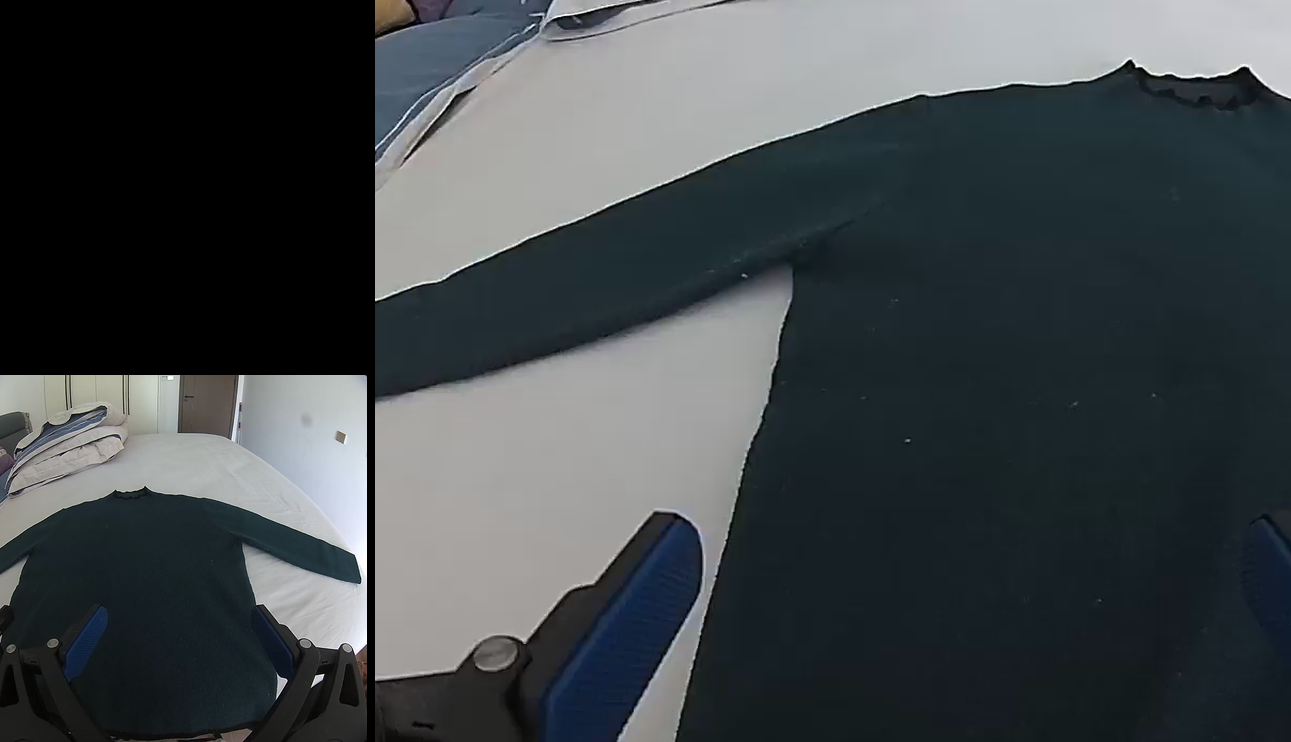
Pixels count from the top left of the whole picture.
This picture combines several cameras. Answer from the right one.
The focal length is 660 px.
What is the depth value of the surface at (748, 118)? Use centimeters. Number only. 47.8
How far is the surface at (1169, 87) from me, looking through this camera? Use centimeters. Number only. 39.8
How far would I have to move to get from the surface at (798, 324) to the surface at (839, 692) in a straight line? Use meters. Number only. 0.172
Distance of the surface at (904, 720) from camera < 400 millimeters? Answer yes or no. yes
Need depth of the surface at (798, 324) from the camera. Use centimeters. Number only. 31.4
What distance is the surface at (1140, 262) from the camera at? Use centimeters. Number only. 29.7
